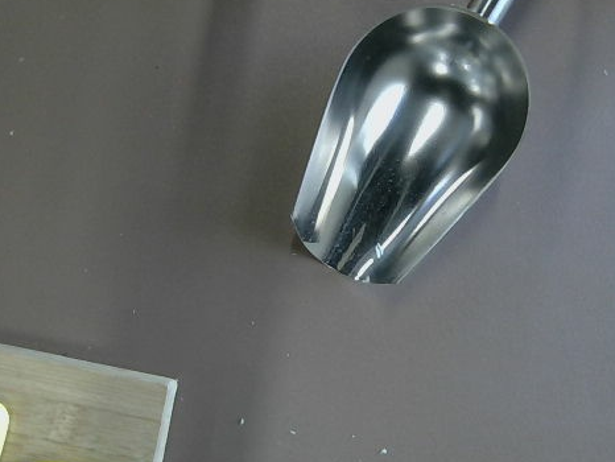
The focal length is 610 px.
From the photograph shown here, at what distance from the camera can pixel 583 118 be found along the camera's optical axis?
0.340m

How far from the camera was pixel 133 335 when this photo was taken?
347 mm

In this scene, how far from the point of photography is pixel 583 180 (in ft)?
1.109

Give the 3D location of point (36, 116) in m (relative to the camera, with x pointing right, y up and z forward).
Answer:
(-0.154, 0.065, 0.357)

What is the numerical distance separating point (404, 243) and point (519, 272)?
0.071m

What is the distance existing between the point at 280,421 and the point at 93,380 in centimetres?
10.4

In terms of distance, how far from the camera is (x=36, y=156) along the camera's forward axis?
14.02 inches

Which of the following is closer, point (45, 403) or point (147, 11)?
point (45, 403)

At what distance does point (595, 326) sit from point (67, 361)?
0.293 metres

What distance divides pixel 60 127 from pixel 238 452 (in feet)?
0.689

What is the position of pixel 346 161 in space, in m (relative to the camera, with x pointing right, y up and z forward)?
(0.021, 0.036, 0.322)

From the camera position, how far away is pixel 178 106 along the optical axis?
13.91 inches

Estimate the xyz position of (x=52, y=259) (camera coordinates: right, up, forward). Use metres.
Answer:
(-0.145, -0.016, 0.352)

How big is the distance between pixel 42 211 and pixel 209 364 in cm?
12.9

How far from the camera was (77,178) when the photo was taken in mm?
354

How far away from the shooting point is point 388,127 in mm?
322

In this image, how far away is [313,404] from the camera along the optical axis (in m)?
0.340

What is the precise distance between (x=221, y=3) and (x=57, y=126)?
0.383 ft

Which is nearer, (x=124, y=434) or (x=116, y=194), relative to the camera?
(x=124, y=434)

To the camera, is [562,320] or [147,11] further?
[147,11]

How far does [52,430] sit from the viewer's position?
33.0 cm
